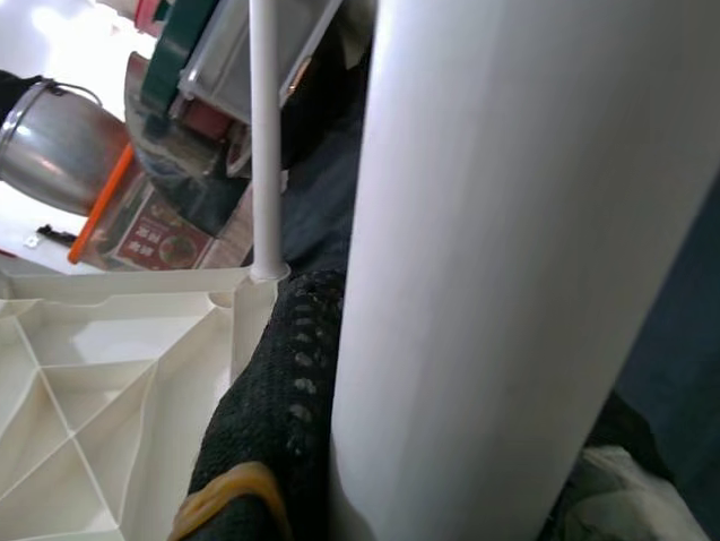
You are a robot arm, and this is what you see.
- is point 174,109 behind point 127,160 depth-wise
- No.
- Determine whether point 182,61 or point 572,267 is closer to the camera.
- Point 572,267.
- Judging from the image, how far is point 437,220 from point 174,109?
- Around 88.5 cm.
